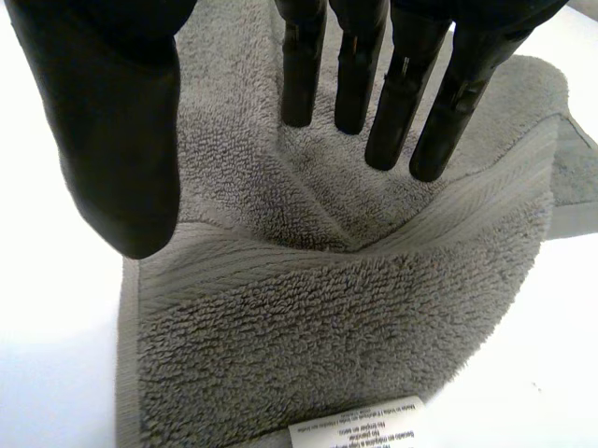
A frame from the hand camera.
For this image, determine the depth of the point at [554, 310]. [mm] Approximately 188 millimeters.
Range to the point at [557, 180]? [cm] Depth: 25.5 centimeters.
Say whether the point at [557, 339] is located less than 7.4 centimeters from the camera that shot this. No
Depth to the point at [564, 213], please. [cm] Its depth is about 23.6 centimeters.
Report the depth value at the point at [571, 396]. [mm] About 163 millimeters from the camera.
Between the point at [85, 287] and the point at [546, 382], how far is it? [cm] approx 21.5 centimeters
